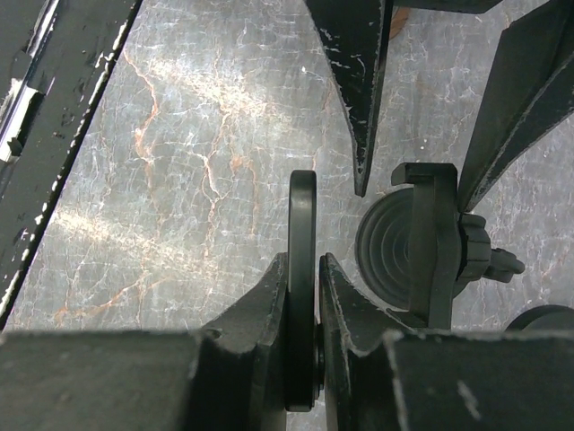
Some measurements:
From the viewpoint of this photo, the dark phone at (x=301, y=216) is 10.8 cm away.
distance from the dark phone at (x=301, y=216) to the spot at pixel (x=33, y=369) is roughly 8.0 cm
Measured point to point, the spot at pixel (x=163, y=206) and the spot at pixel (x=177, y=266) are 5.6 cm apart.
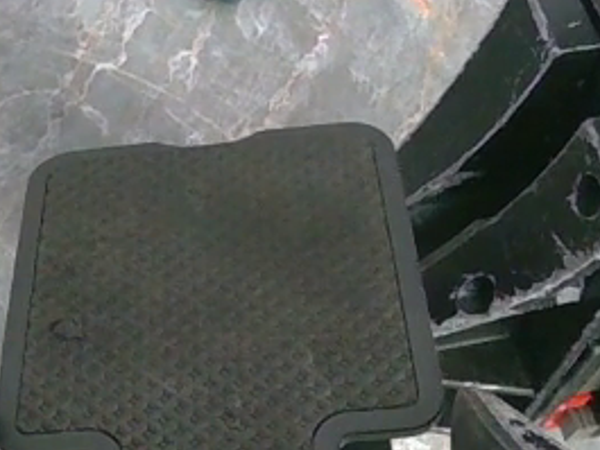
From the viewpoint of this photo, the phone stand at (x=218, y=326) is 14.4 cm away.
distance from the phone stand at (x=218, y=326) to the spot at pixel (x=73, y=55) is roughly 20.1 cm
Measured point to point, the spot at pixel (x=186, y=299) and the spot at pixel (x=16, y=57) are 19.3 cm apart.
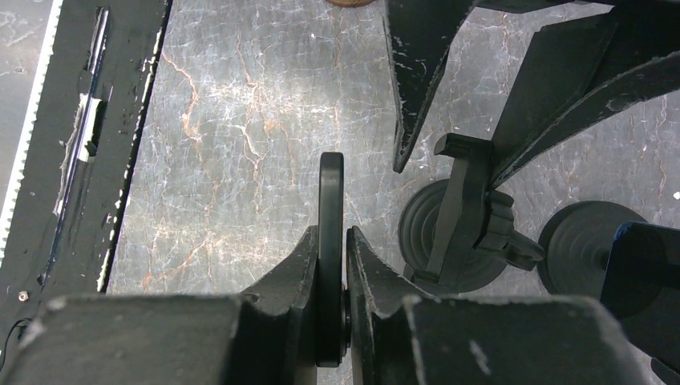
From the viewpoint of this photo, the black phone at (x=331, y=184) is 10.8 cm away.
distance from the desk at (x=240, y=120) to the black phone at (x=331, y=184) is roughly 28.7 cm
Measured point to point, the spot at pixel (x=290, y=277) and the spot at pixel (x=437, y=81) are 8.5 cm apart.
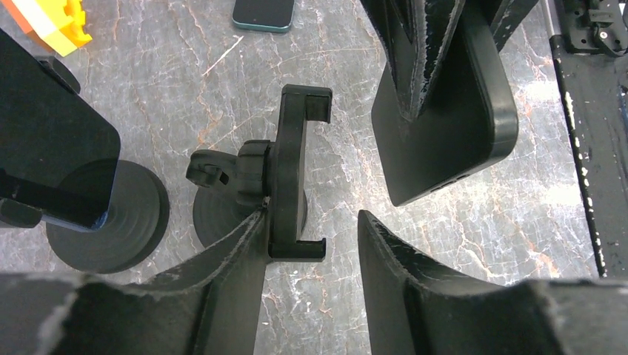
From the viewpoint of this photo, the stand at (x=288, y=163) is 12.9 cm away.
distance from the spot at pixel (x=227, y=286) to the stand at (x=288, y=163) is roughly 6.1 cm
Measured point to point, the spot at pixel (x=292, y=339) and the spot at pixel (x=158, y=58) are 33.8 cm apart.
